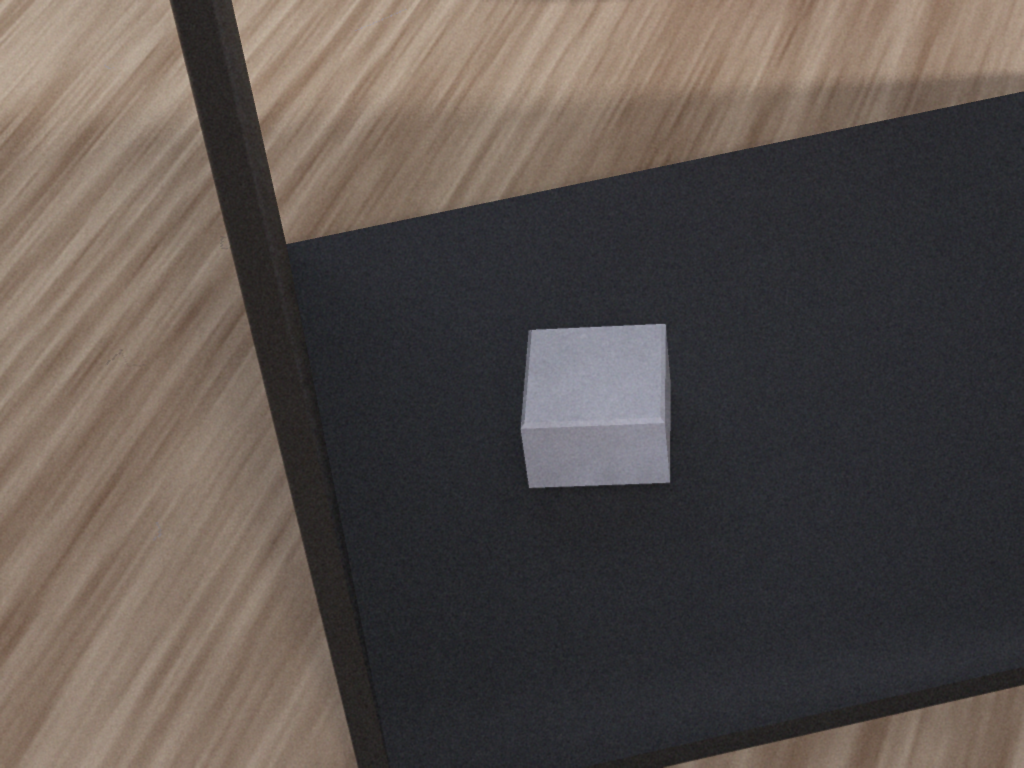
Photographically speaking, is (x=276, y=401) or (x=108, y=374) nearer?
(x=276, y=401)

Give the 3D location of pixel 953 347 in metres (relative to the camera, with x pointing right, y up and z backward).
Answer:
(0.093, 0.008, -0.459)

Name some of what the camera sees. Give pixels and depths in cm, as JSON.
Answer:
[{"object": "block", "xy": [597, 406], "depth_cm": 43.1}]

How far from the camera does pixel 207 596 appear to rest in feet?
1.429

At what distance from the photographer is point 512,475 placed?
0.445m

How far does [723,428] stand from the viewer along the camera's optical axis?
1.470 ft

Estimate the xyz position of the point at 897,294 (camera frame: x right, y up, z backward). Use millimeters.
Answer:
(83, 19, -474)

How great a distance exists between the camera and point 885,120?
52.2 centimetres

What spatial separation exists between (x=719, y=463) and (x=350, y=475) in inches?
2.97

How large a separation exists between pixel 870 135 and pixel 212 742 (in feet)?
0.718

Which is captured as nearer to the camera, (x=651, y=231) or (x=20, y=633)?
(x=20, y=633)

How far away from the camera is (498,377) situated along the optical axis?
18.41 inches

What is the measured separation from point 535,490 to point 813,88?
15.7 centimetres

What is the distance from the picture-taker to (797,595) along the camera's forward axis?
0.412 metres

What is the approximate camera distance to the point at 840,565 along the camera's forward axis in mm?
416

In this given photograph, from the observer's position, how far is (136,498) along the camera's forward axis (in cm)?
45.9

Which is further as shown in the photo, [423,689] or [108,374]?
[108,374]

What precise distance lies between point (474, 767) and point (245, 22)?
27.5cm
